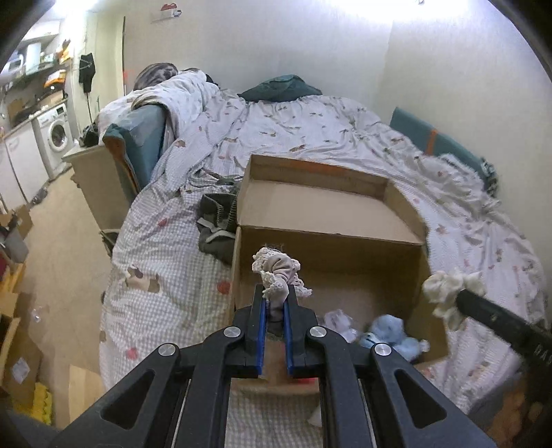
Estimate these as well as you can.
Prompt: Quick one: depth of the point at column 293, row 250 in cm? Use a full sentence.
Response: Judging by eye, the point at column 293, row 250 is 28.8 cm from the camera.

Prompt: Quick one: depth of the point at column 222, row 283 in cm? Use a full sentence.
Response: Judging by eye, the point at column 222, row 283 is 32.7 cm from the camera.

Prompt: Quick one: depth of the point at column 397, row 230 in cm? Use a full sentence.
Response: Judging by eye, the point at column 397, row 230 is 30.0 cm from the camera.

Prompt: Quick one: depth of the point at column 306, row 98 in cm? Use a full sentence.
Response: Judging by eye, the point at column 306, row 98 is 120.2 cm from the camera.

